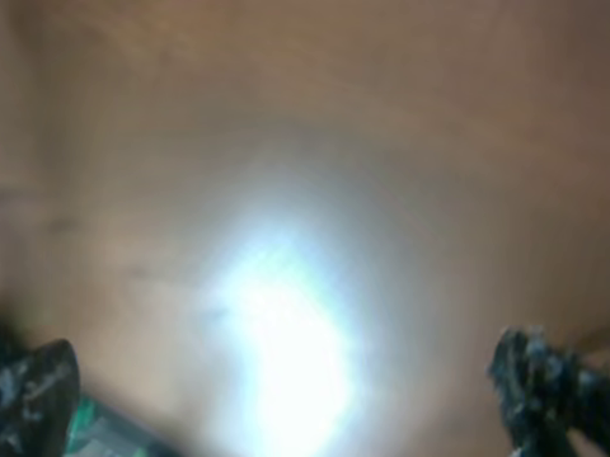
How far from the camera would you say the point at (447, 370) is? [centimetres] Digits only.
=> 35.7
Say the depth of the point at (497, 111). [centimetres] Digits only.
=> 30.8
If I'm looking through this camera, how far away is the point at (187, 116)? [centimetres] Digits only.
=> 37.4
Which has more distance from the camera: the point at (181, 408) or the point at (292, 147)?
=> point at (181, 408)
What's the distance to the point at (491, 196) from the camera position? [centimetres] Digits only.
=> 32.1
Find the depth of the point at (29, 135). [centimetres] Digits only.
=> 42.8
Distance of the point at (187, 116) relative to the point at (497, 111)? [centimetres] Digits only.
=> 25.8
